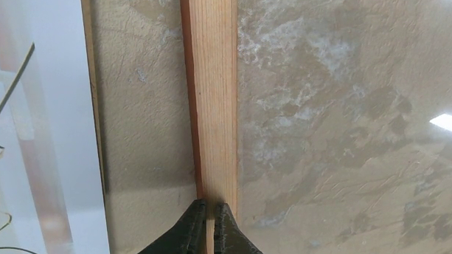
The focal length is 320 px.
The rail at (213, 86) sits 6 centimetres from the gripper's fingertips.
